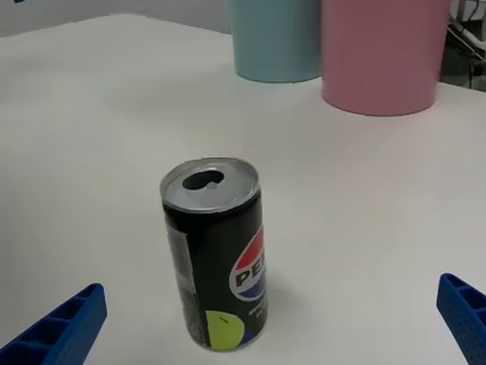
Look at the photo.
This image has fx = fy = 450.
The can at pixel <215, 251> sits 0.23 m from the camera.
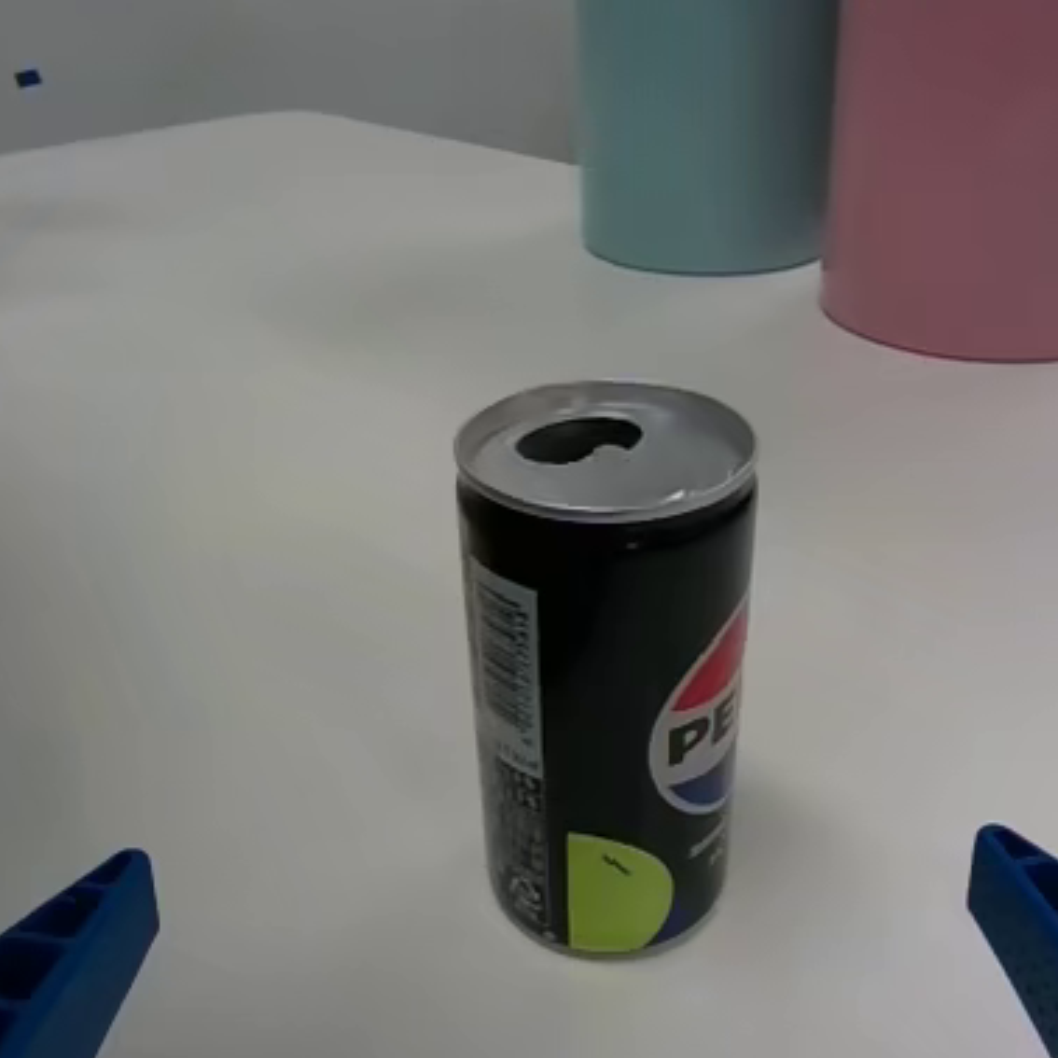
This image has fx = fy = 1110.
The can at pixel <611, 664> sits 0.18 m from the camera.
